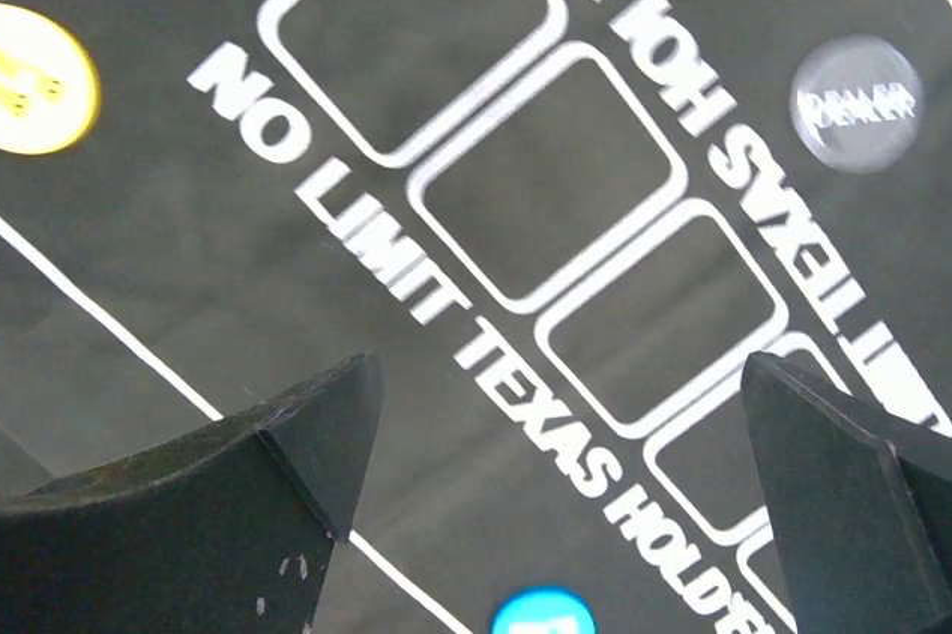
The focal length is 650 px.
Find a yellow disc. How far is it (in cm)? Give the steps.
Location: (14, 71)
Edge pixels: (16, 6), (16, 152)
Size in the image = 152 - 6 = 146 px
Real size ~ 5.1 cm
Depth = focal length * real size / size in the image = 650 * 5.1 / 146 = 22.7 cm
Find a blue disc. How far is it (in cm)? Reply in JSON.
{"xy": [553, 604], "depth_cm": 31.6}
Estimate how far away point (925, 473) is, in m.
0.075
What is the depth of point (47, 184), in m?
0.243
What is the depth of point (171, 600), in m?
0.073
